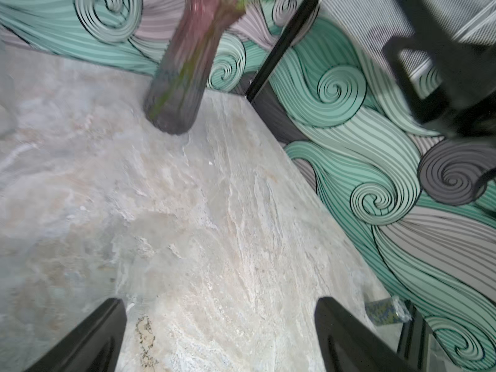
What is the remaining forward travel for the fingers to reach the purple vase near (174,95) (mm)?
Answer: 335
Would a move to the left bring the gripper in line with the purple vase? (yes/no)
Answer: yes
Seen from my wrist camera, is the purple vase above or below my line, and how far (mm)?
Answer: up 61
